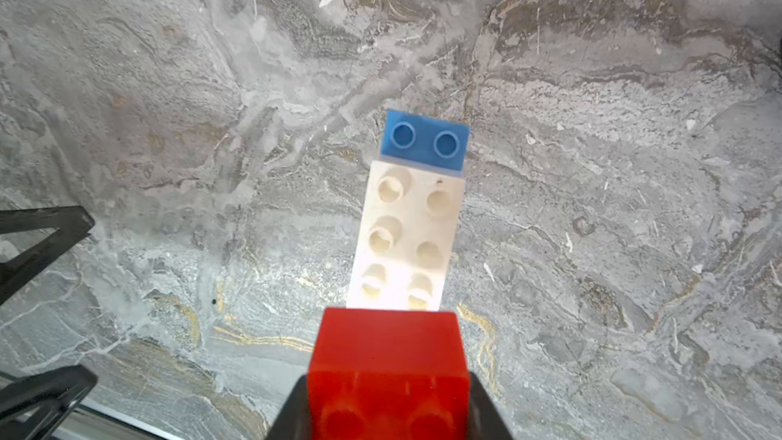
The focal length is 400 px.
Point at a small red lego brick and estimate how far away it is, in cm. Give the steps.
Pixel: (386, 377)
Edge pixels: (310, 409), (466, 415)
Apparent size = √((466 − 310)² + (415 − 409)²) = 156 px
Physical size ≈ 3.1 cm
Distance from the camera = focal length × physical size / apparent size = 400 × 3.1 / 156 = 7.9 cm
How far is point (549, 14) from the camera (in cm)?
24.9
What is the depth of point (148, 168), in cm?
28.9
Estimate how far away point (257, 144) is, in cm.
27.9
